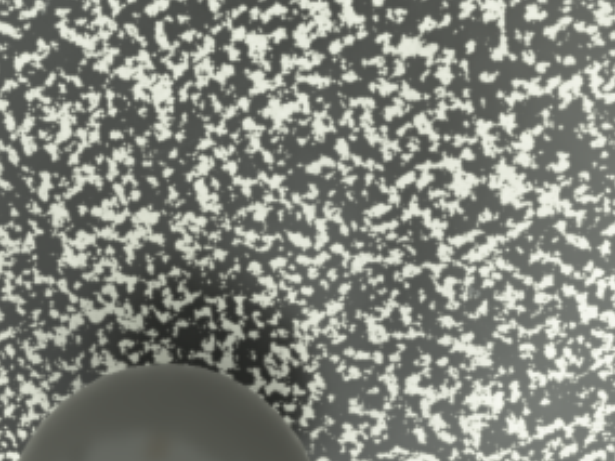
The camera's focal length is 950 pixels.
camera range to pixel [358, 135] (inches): 5
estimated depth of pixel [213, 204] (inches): 5
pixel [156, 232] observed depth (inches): 5
